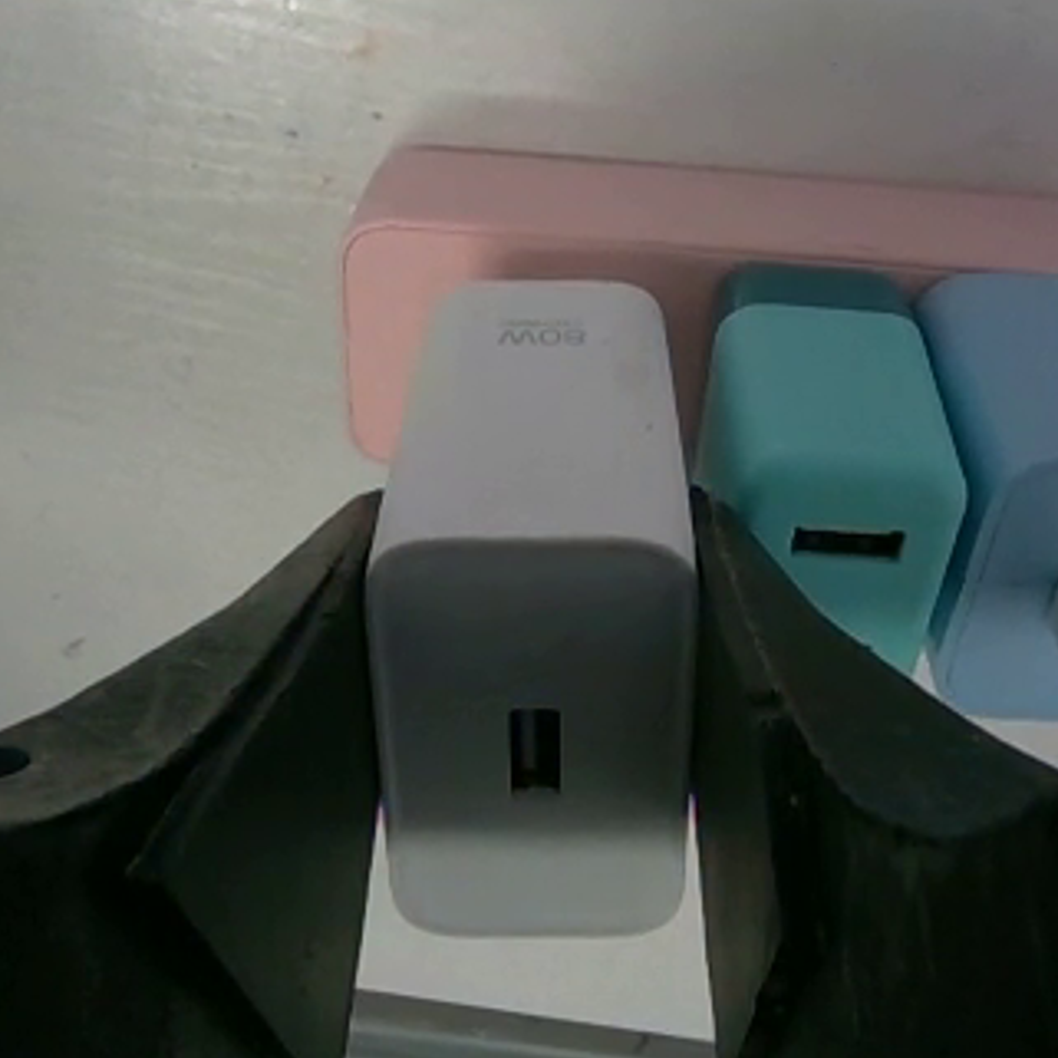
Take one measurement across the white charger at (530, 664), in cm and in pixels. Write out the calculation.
True size: about 7.5 cm
Edge pixels: (530, 285), (530, 934)
Apparent size = 934 - 285 = 649 px
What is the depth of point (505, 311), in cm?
15.9
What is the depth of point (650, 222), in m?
0.182
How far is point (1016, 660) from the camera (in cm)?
15.9
